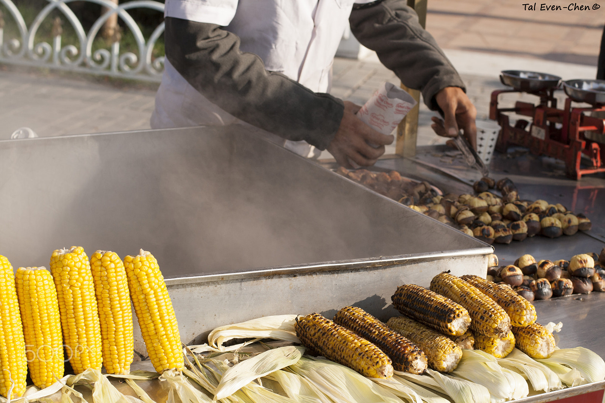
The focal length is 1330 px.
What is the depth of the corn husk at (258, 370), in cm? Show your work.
Opposite edges: (215, 392), (304, 348)
Real size ≈ 15.6 cm
Apparent size = sqrt((304 - 215)^2 + (392 - 348)^2) = 99 px
Depth = focal length * real size / apparent size = 1330 * 15.6 / 99 = 209.6 cm
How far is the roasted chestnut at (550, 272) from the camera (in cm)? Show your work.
Opposite edges: (536, 271), (561, 271)
Real size ≈ 4.7 cm
Apparent size = 561 - 536 = 25 px
Depth = focal length * real size / apparent size = 1330 * 4.7 / 25 = 250.0 cm
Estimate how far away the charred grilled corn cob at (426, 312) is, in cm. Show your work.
Opposite edges: (394, 292), (469, 326)
Real size ≈ 13.1 cm
Apparent size = sqrt((469 - 394)^2 + (326 - 292)^2) = 82 px
Depth = focal length * real size / apparent size = 1330 * 13.1 / 82 = 212.5 cm
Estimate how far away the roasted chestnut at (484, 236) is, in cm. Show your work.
Opposite edges: (473, 235), (494, 235)
Real size ≈ 4.4 cm
Apparent size = 494 - 473 = 21 px
Depth = focal length * real size / apparent size = 1330 * 4.4 / 21 = 278.7 cm
